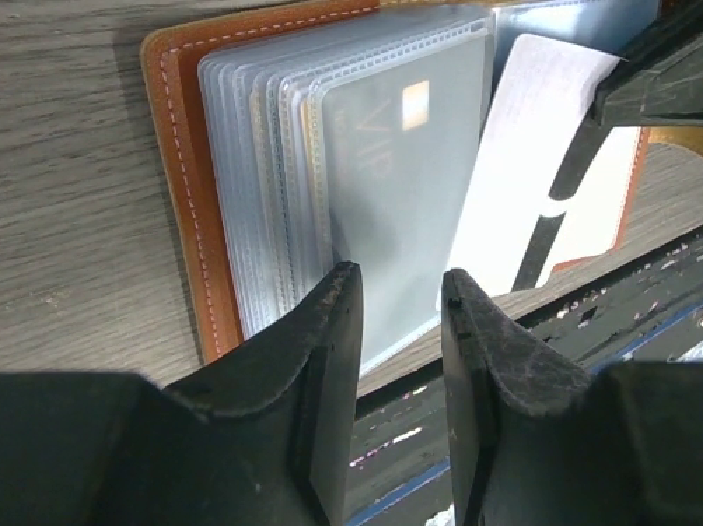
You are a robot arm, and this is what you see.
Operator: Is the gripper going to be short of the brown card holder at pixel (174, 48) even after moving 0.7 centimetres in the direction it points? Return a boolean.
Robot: True
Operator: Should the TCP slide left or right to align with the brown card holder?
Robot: Left.
